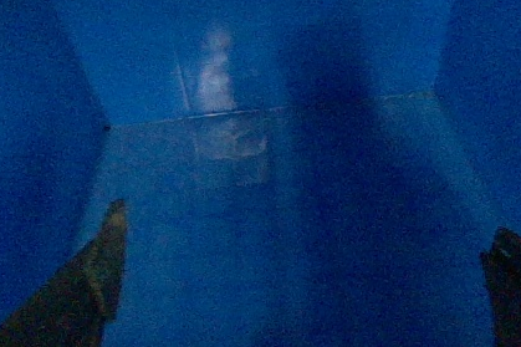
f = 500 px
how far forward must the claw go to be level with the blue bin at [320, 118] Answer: around 12.5 inches
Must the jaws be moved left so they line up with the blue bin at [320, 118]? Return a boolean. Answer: false
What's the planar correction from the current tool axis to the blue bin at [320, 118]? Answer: right: 2.0 inches, down: 5.5 inches
